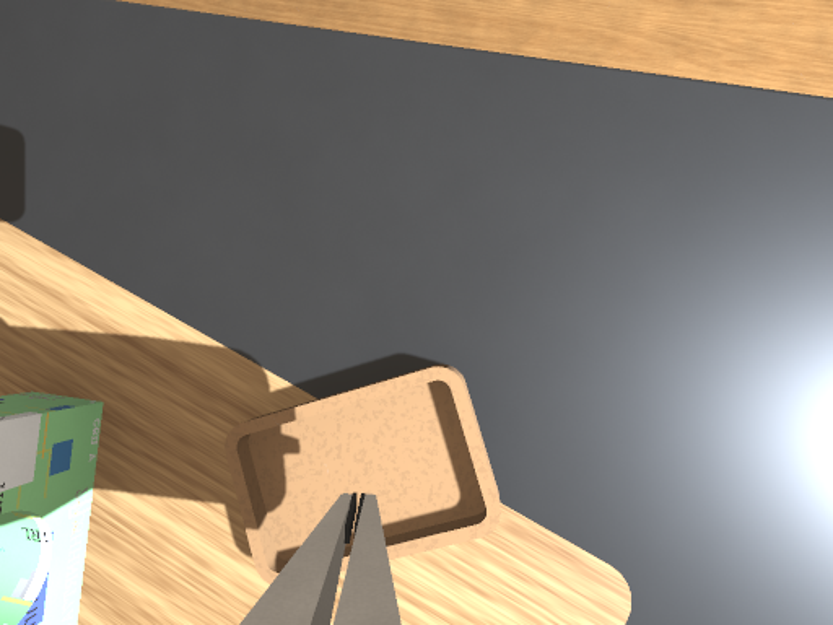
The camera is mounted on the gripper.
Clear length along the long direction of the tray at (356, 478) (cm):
7.4cm
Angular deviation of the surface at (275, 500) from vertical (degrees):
90°
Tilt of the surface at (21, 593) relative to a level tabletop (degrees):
36°
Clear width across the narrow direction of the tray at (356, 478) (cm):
4.6cm
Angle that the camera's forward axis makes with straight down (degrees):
8°
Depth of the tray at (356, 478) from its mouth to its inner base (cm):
0.8cm
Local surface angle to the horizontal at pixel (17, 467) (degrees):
90°
